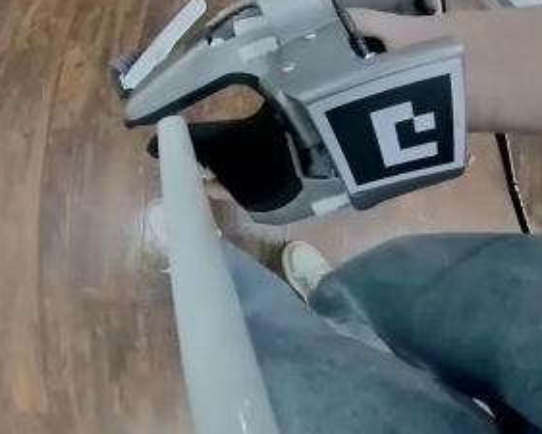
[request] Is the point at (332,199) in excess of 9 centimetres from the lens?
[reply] Yes
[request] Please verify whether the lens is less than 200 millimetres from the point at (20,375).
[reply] No
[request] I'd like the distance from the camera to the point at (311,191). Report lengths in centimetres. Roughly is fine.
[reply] 15 centimetres
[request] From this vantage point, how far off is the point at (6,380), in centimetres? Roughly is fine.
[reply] 47 centimetres
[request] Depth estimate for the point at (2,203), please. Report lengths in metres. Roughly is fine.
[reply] 0.52 metres
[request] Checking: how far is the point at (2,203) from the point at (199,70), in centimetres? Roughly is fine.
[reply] 65 centimetres
